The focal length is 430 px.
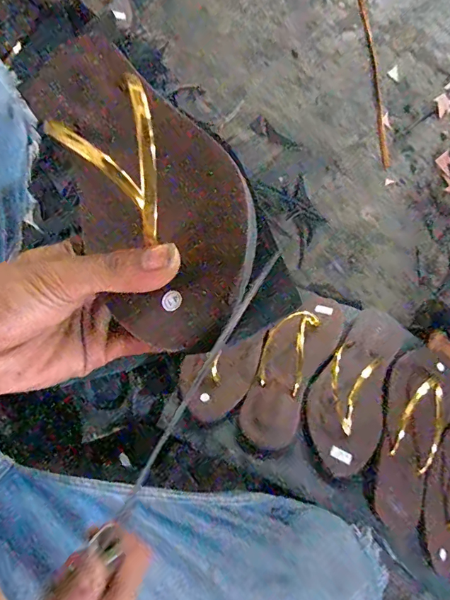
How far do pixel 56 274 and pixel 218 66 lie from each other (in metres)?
0.726

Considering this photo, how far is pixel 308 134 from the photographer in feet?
2.613

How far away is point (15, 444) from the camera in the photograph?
43.2 cm

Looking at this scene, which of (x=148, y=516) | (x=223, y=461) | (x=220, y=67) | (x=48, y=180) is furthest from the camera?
(x=220, y=67)

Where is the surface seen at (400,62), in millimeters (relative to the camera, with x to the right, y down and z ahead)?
(353, -478, 857)

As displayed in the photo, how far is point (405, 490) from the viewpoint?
1.665ft

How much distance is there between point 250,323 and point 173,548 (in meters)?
0.281

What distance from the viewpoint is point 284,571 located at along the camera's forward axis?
0.461 metres

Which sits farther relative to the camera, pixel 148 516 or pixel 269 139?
pixel 269 139

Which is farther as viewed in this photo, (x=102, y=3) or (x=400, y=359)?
(x=102, y=3)

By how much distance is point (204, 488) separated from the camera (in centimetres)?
48.9

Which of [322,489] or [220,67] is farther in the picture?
[220,67]

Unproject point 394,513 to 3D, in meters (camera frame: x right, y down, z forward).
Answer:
(0.193, 0.242, 0.495)

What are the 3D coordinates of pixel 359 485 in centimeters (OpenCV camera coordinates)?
(15.5, 21.3, 50.0)

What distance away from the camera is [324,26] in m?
0.866

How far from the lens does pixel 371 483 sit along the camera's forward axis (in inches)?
19.79

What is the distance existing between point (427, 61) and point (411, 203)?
31.5 cm

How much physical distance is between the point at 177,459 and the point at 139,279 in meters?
0.347

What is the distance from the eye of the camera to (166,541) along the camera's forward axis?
456 millimetres

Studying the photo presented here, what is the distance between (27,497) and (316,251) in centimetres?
55.3

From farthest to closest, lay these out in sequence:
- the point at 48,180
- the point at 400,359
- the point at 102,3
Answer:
the point at 102,3, the point at 400,359, the point at 48,180

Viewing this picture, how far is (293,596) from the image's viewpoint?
1.488ft

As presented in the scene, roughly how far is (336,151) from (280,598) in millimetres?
700
